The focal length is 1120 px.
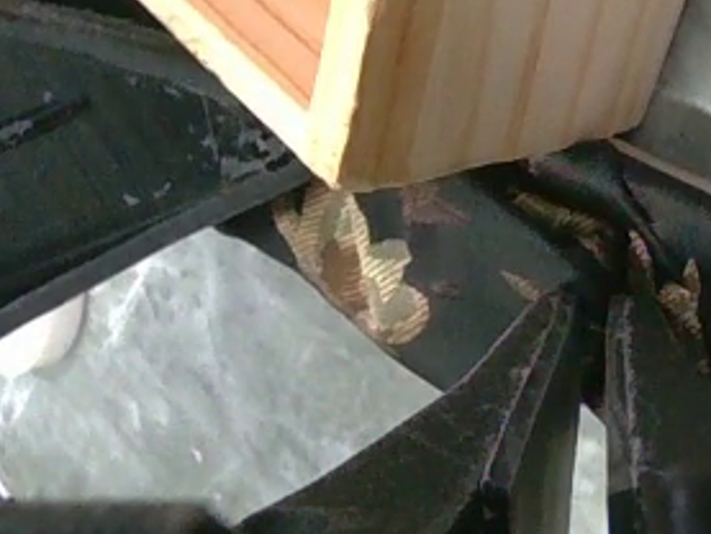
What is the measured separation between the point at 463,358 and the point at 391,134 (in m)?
0.05

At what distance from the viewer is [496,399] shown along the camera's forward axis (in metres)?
0.10

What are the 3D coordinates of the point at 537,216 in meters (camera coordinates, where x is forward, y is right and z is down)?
(0.146, 0.024, -0.006)

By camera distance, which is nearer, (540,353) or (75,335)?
(540,353)

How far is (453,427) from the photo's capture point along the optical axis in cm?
9.8

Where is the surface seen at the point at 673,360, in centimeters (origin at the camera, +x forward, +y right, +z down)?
(11.1, 3.2, 1.0)

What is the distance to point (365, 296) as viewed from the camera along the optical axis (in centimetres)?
17.2

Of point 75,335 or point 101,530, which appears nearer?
point 101,530

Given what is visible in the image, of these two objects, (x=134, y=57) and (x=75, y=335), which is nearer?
(x=134, y=57)

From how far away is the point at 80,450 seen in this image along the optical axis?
0.36 m

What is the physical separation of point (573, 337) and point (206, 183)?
6.3 cm

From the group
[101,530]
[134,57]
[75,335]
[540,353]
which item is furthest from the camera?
[75,335]

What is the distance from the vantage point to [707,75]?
0.13m

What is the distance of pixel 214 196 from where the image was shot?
6.72 inches

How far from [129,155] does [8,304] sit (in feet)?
0.09

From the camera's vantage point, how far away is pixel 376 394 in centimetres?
21.7

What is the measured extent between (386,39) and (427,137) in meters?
0.01

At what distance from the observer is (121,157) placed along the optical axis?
171 mm

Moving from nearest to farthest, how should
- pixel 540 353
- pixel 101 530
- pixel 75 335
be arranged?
pixel 101 530 → pixel 540 353 → pixel 75 335

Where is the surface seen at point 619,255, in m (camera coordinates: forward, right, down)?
(0.139, 0.033, -0.001)

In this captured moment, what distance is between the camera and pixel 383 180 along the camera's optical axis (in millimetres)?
122

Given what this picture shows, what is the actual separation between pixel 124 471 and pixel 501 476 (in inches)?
10.32

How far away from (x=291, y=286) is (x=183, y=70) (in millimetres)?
78
